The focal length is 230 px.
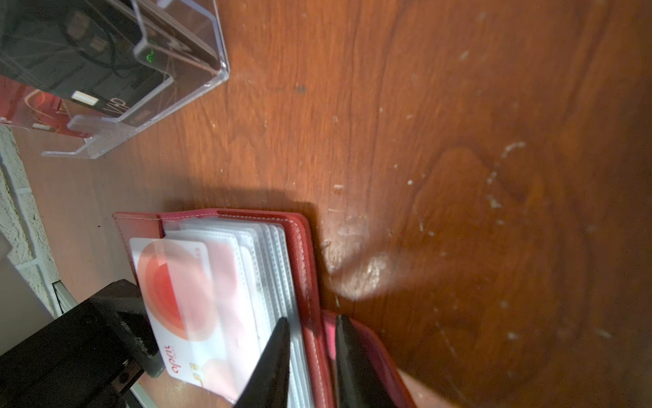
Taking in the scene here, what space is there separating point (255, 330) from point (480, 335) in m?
0.08

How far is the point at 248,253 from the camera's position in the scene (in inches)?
3.51

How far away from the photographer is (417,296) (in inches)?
3.05

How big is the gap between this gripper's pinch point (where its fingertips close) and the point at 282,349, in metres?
0.02

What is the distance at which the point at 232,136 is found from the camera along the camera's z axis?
0.352ft

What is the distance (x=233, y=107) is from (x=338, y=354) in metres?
0.10

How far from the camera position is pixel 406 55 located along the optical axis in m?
0.06

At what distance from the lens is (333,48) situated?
0.241 feet

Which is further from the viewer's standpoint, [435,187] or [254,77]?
[254,77]

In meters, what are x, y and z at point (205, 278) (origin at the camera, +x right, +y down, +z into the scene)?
(-0.048, 0.033, 0.102)

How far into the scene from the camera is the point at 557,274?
0.06 m

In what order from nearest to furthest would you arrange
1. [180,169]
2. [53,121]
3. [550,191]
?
1. [550,191]
2. [180,169]
3. [53,121]

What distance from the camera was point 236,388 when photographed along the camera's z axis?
114mm

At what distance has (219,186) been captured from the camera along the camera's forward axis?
12.1 cm

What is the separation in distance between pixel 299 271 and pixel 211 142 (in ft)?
0.24

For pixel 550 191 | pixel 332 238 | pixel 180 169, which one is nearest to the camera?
pixel 550 191

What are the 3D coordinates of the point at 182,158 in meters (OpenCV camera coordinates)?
(-0.076, -0.022, 0.133)

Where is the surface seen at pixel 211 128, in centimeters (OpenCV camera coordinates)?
(-5.1, -3.3, 11.4)

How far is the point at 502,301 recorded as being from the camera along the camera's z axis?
0.212 ft

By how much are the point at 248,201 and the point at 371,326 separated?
74 mm

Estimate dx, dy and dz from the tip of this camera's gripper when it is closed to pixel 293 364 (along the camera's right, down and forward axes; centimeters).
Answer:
(-0.8, 1.5, 0.3)

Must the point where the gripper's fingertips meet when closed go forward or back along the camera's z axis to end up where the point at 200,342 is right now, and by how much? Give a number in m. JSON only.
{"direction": "forward", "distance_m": 0.021}

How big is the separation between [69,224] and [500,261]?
476mm

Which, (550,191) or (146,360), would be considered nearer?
(550,191)

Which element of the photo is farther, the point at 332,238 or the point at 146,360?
the point at 146,360

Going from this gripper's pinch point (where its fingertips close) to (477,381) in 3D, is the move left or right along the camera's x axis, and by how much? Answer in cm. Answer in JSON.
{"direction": "right", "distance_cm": 5.4}

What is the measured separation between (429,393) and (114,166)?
25.0 cm
